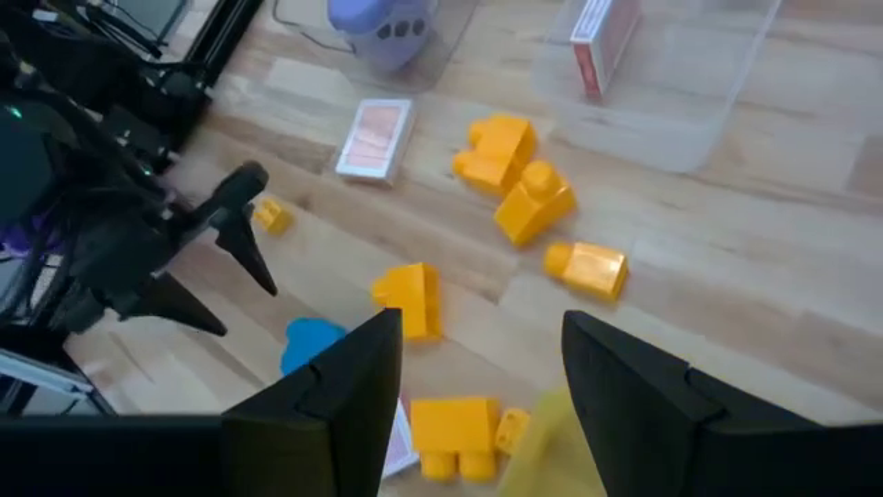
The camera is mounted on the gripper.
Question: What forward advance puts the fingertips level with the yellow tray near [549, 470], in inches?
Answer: Measured along the approach axis, the fingertips are short of the yellow tray near [549, 470] by 6 in.

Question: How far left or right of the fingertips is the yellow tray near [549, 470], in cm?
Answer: Seen from the wrist camera, the yellow tray near [549, 470] is offset from the fingertips by 7 cm to the right.

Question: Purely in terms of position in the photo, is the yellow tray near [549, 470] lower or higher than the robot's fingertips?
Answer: In the photo, the yellow tray near [549, 470] appears lower than the robot's fingertips.

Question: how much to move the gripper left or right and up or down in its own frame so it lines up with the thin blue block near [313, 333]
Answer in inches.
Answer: To center the thin blue block near [313, 333] on the tool axis, the gripper moves 5 in to the left and 6 in down.

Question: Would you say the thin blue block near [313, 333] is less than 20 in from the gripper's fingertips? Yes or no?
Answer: yes

